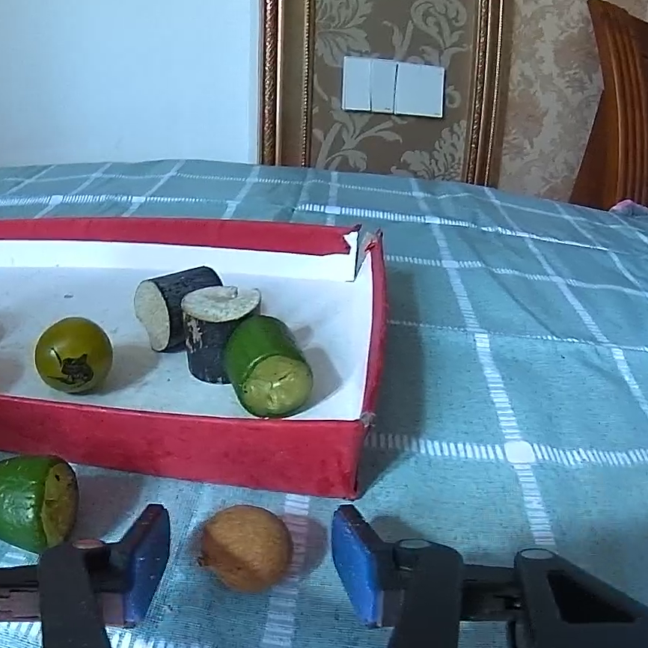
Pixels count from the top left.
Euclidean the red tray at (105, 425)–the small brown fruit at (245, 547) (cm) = 6.5
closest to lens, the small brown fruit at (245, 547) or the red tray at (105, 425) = small brown fruit
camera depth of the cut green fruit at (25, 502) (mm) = 156
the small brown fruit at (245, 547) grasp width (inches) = 1.1
